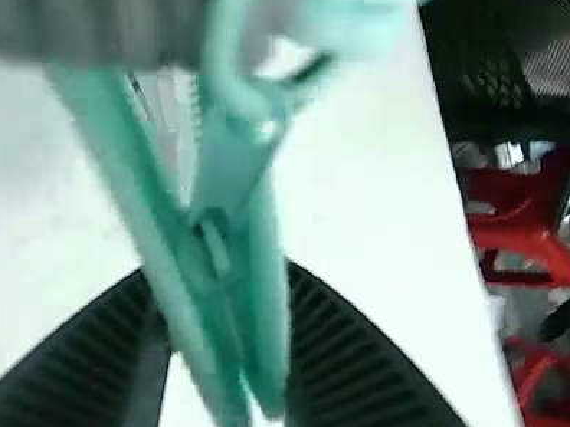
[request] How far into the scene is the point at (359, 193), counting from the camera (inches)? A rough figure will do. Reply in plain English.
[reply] I'd estimate 18in.
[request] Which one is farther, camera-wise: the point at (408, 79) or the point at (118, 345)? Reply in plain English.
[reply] The point at (408, 79) is further.
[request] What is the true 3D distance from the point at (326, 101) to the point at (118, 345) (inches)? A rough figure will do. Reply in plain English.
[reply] I'd say 13in.
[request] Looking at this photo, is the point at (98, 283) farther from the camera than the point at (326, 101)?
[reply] No.
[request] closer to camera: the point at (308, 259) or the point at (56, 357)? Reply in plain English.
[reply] The point at (56, 357).
